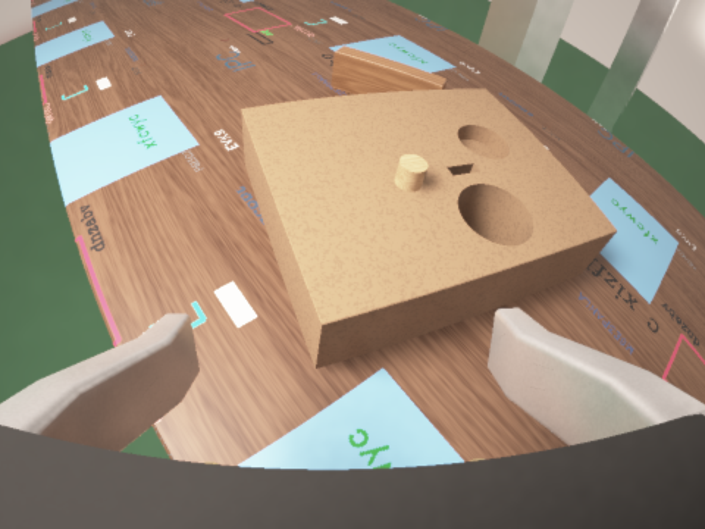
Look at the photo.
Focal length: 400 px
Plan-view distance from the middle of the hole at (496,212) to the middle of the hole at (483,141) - 72 mm
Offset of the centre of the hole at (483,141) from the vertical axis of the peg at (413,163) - 83 mm
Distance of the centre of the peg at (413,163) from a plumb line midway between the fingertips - 130 mm
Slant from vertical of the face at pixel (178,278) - 90 deg
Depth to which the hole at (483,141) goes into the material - 14 mm
